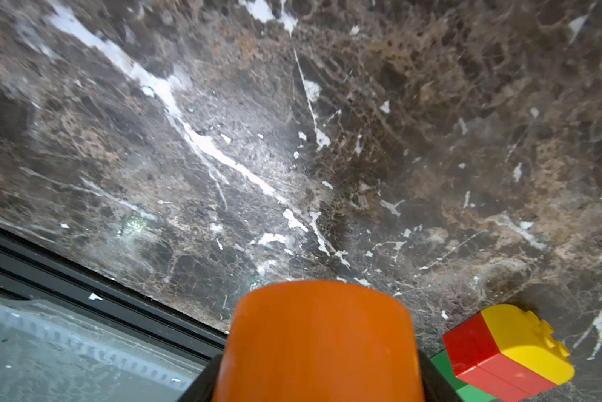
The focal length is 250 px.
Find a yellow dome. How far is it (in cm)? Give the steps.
Pixel: (526, 336)
Edge pixels: (516, 362), (542, 320)
Apparent size = √((542 - 516)² + (362 - 320)²) = 49 px
Actual size ≈ 3.6 cm
Distance = focal length × actual size / apparent size = 250 × 3.6 / 49 = 18.4 cm
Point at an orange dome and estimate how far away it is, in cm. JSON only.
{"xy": [318, 349], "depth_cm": 6.3}
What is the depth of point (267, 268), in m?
0.188
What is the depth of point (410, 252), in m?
0.170
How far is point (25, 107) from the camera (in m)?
0.138
